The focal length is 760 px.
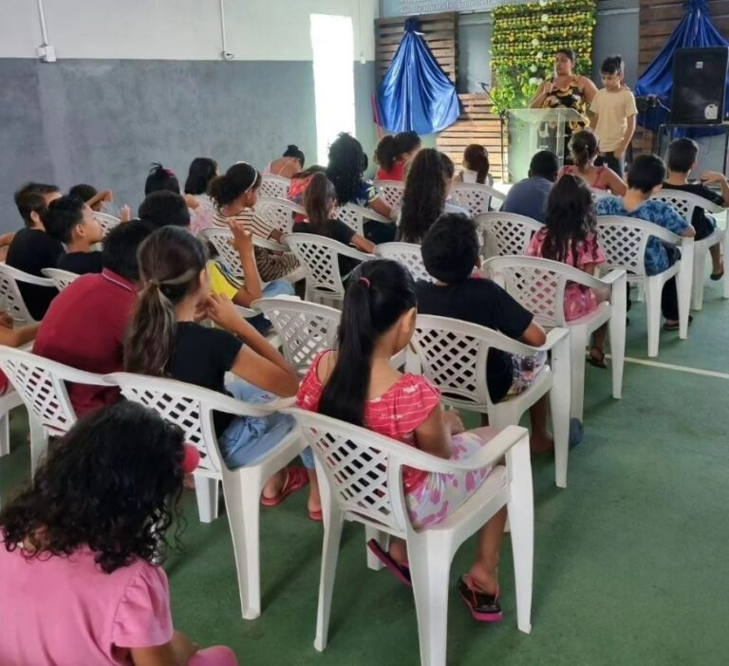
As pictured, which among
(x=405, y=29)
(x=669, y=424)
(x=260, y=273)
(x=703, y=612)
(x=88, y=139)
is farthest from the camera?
(x=405, y=29)

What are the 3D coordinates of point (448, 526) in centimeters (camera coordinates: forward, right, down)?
(179, 20, 46)

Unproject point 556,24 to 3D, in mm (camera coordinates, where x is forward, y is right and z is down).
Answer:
(8445, 2148, -3452)

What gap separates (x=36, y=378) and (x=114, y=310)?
30 centimetres

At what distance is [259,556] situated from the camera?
223 centimetres

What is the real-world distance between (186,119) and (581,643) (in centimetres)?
651

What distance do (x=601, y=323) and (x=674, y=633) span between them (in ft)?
4.84

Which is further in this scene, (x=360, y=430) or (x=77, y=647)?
(x=360, y=430)

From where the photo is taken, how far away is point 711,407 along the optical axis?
3309mm

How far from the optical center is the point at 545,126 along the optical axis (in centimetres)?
677

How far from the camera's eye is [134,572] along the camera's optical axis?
1.19 metres

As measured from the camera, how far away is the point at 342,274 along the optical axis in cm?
393

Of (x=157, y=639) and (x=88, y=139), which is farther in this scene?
(x=88, y=139)

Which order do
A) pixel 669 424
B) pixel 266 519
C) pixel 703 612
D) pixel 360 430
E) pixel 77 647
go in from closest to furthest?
pixel 77 647
pixel 360 430
pixel 703 612
pixel 266 519
pixel 669 424

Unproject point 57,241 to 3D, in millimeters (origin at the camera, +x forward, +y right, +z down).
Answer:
(3342, -1358, -405)

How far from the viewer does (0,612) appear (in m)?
1.18

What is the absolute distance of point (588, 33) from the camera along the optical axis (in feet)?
27.3

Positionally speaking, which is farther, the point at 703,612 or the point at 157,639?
the point at 703,612

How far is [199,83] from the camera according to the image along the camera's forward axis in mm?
7434

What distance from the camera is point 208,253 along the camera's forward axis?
2289 mm

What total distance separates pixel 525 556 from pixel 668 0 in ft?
25.2

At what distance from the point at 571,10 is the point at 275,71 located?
3323mm

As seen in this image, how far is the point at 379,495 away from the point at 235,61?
6.93 m
